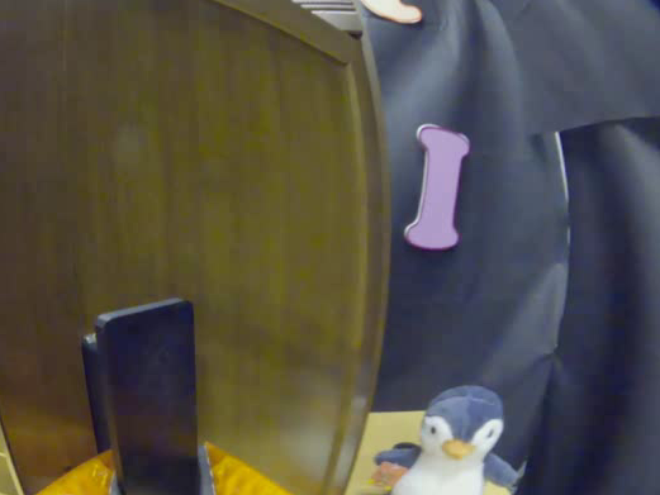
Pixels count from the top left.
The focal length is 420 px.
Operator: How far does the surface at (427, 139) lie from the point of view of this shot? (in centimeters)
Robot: Maybe 85.0 centimeters.
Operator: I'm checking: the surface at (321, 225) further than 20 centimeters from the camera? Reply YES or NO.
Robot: YES.
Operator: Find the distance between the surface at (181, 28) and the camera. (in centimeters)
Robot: It's 15.2 centimeters away.
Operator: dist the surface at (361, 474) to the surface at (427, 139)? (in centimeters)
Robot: Straight line: 74.0 centimeters.
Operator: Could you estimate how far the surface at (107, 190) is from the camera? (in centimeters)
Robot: Close to 12.6 centimeters.
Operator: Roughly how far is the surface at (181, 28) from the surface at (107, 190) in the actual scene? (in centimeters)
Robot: Around 9.7 centimeters, point to point.
